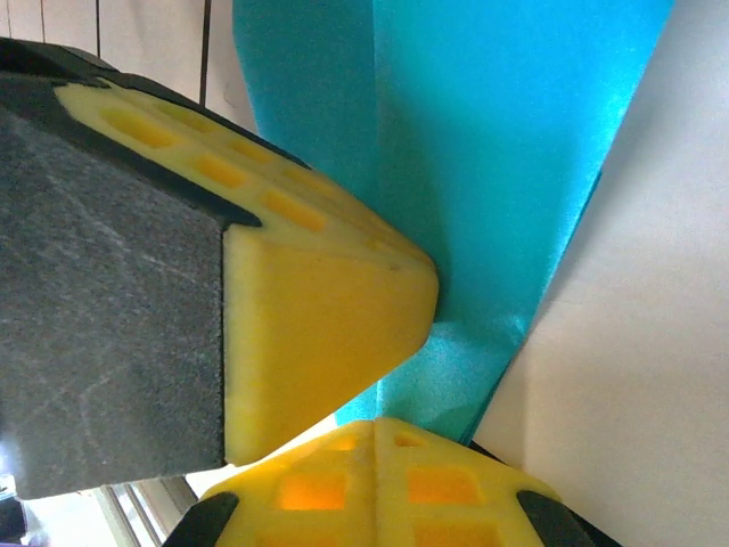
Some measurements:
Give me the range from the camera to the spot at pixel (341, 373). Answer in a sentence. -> From where the picture was taken, the spot at pixel (341, 373) is about 66 mm away.
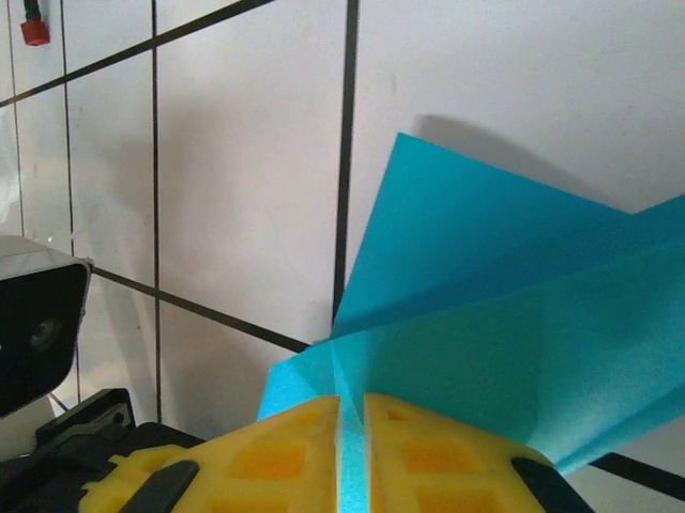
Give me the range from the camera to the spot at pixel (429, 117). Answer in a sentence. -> From where the picture was taken, the spot at pixel (429, 117) is about 91 mm away.
